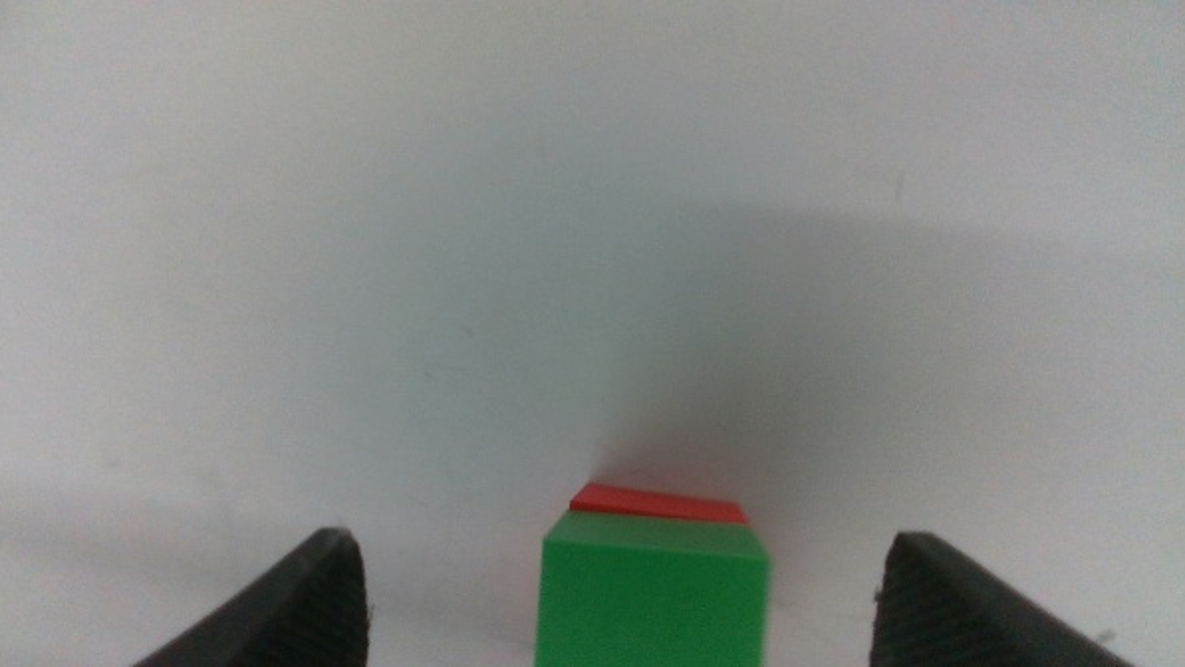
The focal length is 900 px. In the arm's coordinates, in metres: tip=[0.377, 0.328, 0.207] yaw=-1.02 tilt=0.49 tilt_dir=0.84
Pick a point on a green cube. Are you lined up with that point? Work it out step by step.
Green cube: at (654, 582)
Going straight down, the gripper lands at: (655, 539)
Gap right in the picture ≈ -0.001 m
Gap up in the picture ≈ -0.010 m
Picture right, in the arm's axes = (cos(yaw), sin(yaw)) = (cos(-1.02), sin(-1.02)) = (0.523, -0.852)
Picture up, in the arm's axes = (-sin(yaw), cos(yaw)) = (0.852, 0.523)
Move = gap right × picture right + gap up × picture up = -0.001 × (0.523, -0.852) + (-0.010) × (0.852, 0.523) = (-0.009, -0.004) m
New position = tip + move = (0.377, 0.328) + (-0.009, -0.004) = (0.368, 0.324) m
Length of the move = √((-0.009)² + (-0.004)²) = 0.010 m
Lined up (within 0.02 m)? 0.010 < 0.02, so yes
